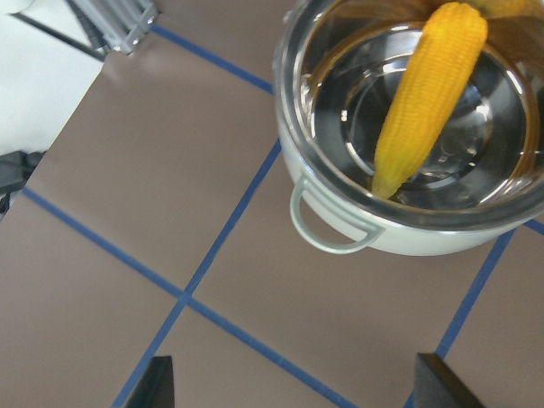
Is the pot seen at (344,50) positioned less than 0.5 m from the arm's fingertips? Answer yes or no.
Yes.
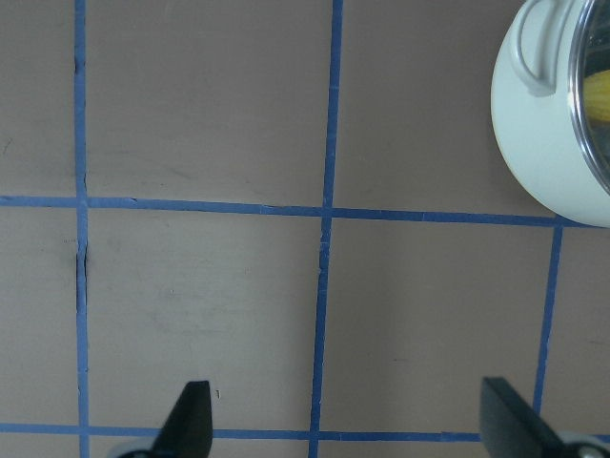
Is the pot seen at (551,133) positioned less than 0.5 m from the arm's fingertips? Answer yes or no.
Yes.
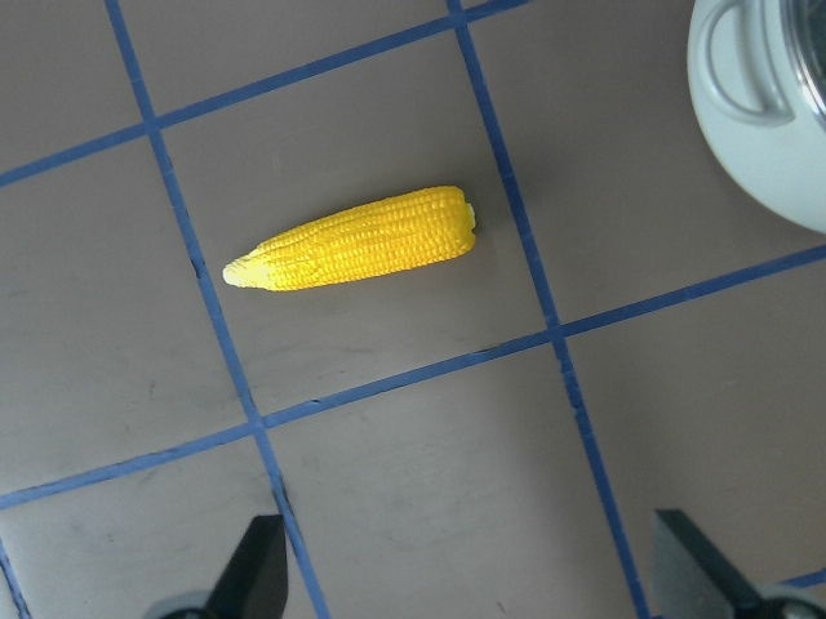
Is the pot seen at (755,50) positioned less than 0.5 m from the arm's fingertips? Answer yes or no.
Yes.
